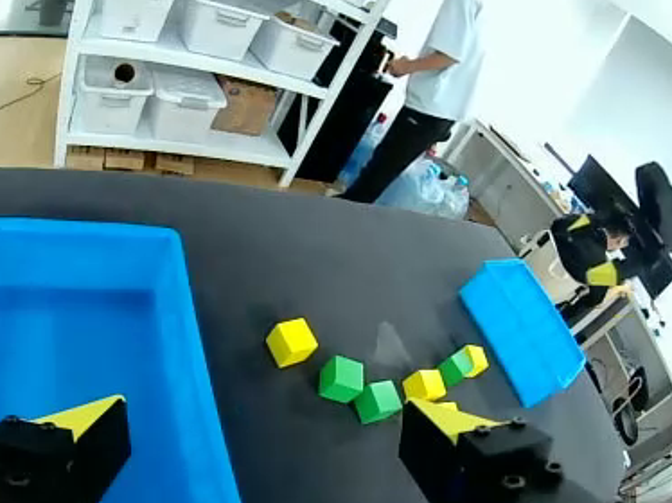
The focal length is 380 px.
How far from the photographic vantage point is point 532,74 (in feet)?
8.984

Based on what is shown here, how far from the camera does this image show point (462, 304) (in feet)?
1.886

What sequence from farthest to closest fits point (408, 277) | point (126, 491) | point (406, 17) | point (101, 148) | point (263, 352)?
point (406, 17) → point (101, 148) → point (408, 277) → point (263, 352) → point (126, 491)

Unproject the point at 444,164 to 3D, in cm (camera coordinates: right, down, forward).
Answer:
(68.6, -53.4, 224.6)

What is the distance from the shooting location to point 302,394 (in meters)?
0.318

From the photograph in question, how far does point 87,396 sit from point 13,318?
8.8cm

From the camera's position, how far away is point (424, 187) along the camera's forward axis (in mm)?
1819

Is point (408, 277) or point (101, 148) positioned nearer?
point (408, 277)

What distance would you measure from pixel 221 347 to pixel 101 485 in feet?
0.786

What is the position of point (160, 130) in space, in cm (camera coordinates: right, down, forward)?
(-70.6, -51.5, 139.0)

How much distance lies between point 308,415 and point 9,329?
25.8cm

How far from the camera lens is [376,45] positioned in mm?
1738

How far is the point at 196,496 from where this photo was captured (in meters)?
0.197

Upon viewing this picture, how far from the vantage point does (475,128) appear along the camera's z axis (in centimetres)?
282.5

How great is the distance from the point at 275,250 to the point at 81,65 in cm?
131.8

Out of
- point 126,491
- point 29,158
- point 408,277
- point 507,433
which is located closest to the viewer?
point 507,433

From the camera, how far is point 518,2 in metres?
2.321

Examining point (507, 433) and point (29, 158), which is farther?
point (29, 158)

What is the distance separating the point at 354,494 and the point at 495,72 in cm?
314.2

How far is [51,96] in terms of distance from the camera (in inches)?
58.32

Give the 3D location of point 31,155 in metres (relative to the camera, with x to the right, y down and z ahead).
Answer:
(-1.263, -0.435, 1.184)

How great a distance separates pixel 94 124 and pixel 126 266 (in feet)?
4.375
